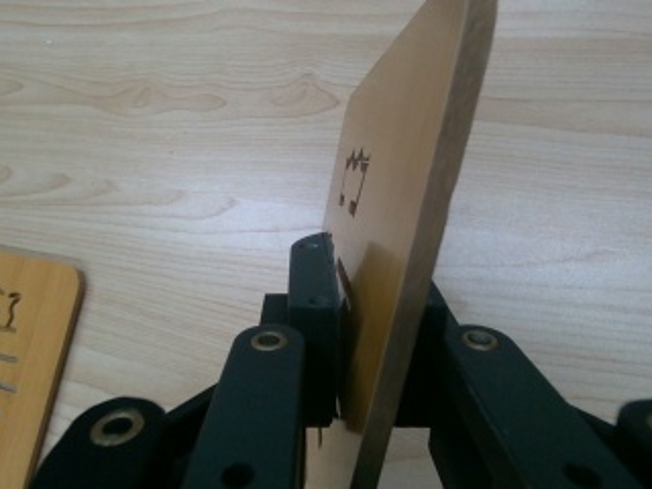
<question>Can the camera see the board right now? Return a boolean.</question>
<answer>True</answer>
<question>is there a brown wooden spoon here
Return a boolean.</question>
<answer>False</answer>
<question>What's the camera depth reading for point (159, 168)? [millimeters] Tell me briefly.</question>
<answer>Depth: 254 mm.</answer>
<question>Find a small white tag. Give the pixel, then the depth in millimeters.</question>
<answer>This image doesn't seem to have a small white tag in it.</answer>
